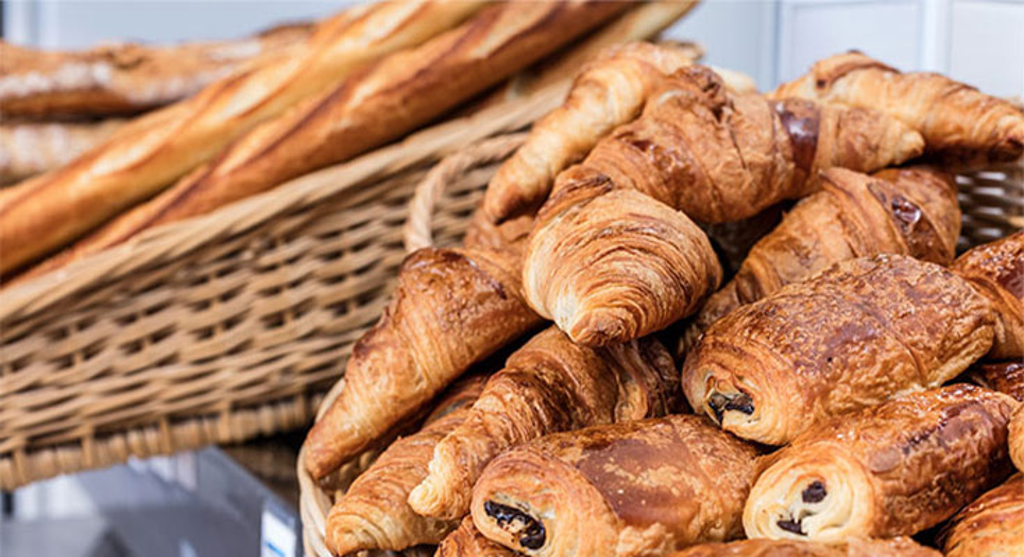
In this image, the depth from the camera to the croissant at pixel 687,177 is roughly 55.8 centimeters.
